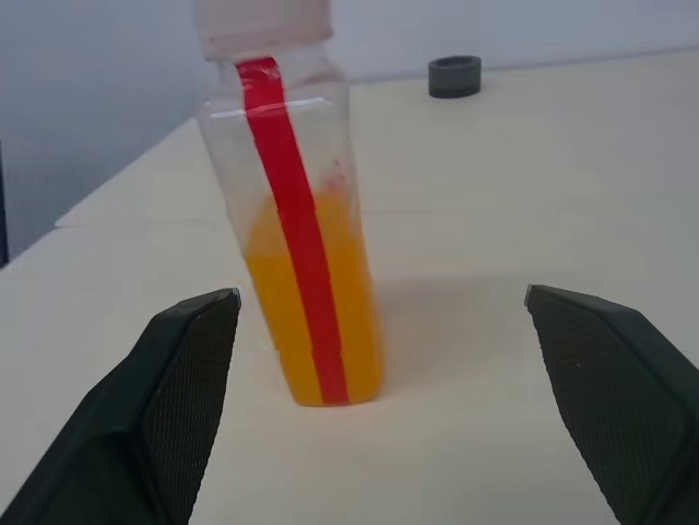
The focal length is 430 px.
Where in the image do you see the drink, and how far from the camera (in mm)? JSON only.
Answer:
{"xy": [311, 312], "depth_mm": 153}

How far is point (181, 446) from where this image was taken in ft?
0.22

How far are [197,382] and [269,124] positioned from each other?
76mm

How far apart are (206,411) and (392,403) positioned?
0.351ft

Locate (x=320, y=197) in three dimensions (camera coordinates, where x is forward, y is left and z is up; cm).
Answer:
(13.3, 0.9, 2.1)

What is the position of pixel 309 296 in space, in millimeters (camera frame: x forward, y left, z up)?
(150, 14, -11)

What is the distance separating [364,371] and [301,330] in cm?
3.2

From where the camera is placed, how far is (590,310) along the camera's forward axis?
78 millimetres

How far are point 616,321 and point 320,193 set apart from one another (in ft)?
0.28

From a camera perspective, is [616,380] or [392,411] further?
[392,411]

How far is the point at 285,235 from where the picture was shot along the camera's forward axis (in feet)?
0.45

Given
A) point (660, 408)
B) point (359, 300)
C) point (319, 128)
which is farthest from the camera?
point (359, 300)

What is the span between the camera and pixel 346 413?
169 mm

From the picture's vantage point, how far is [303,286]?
147 mm

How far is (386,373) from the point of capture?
183 millimetres

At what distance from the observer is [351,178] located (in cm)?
13.2

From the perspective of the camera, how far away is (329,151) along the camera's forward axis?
126 mm
